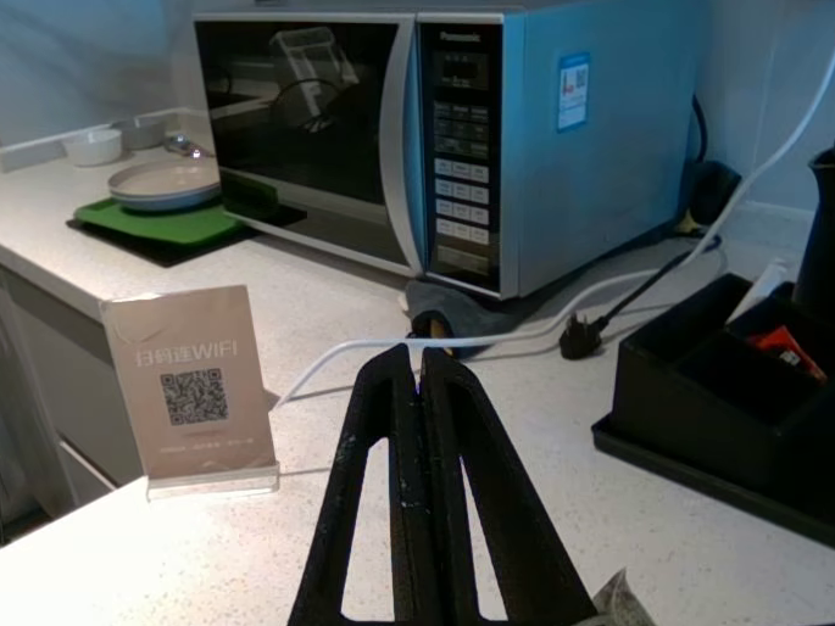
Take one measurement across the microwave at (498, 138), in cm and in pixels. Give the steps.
Real size ≈ 56.3 cm
Edge pixels: (213, 150), (690, 130)
Size in the image = √((690 − 213)² + (150 − 130)²) = 477 px
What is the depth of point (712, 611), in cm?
46.7
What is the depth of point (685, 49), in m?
0.817
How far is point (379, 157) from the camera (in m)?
0.798
